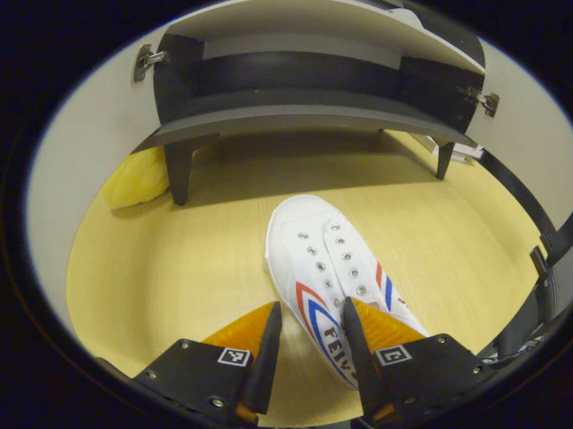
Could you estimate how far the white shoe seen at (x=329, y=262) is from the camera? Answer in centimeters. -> 15.3 centimeters
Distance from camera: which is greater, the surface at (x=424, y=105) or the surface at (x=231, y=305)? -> The surface at (x=424, y=105)
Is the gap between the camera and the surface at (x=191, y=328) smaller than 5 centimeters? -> No
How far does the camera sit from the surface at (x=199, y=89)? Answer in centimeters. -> 28.2 centimeters
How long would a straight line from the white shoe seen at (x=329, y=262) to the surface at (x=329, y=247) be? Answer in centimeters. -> 1.6 centimeters
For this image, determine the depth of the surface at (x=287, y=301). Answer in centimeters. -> 13.8 centimeters
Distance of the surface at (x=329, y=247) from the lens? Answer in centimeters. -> 16.2 centimeters
